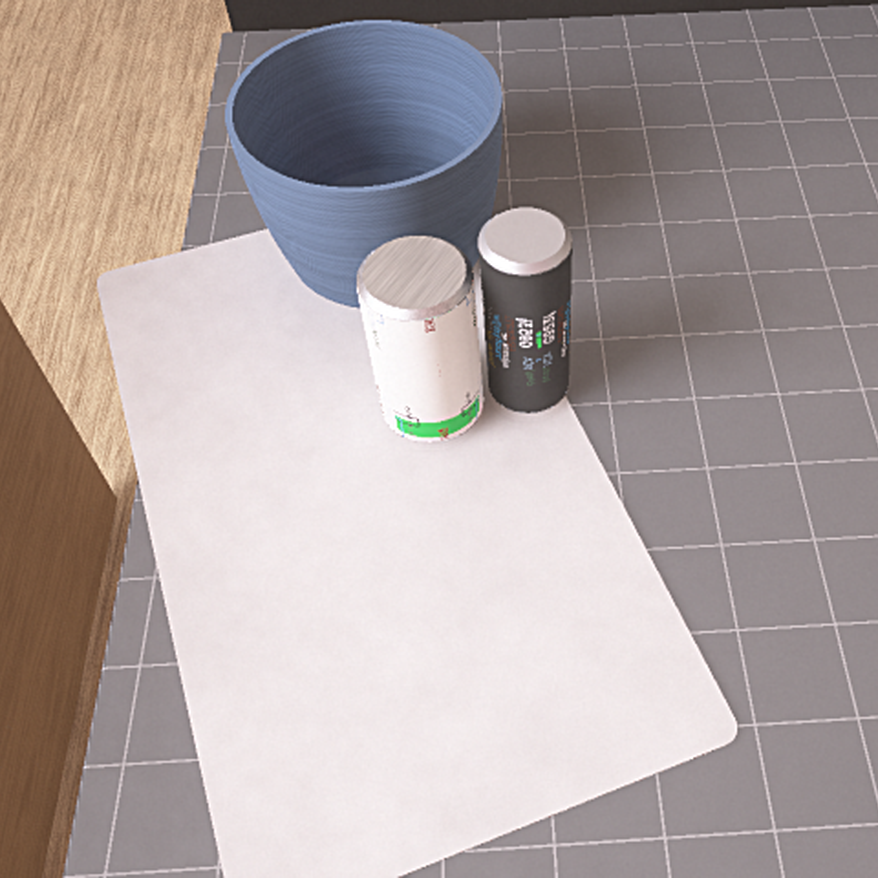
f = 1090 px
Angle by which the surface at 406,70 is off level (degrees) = 85
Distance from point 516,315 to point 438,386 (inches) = 2.5
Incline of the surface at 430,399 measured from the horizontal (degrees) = 90
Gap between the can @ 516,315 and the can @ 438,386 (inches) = 0.2
